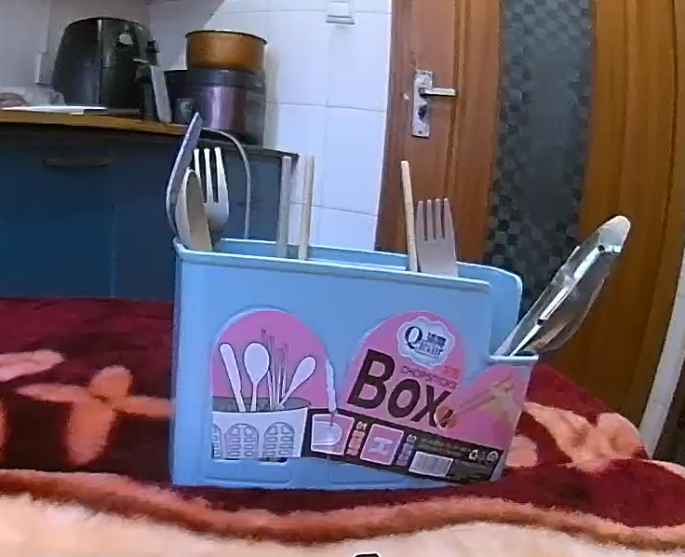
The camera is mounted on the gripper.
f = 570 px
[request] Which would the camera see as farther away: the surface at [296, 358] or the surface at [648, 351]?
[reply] The surface at [648, 351]
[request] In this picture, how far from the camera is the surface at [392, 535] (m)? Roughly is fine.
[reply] Approx. 0.2 m
